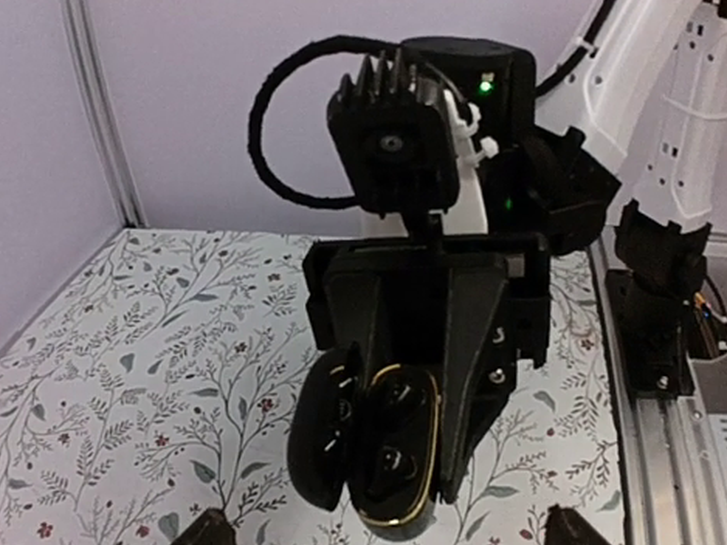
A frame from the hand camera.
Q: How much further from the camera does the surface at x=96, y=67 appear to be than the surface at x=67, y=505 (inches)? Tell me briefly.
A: About 12.5 inches further away.
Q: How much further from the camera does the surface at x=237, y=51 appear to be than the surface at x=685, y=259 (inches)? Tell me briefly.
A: About 10.2 inches further away.
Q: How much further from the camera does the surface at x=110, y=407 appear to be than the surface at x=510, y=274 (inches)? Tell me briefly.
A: About 11.3 inches further away.
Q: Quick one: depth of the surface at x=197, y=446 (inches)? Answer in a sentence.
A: That's 17.6 inches.
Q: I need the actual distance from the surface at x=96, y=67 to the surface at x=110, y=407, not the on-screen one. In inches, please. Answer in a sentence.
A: My estimate is 20.9 inches.
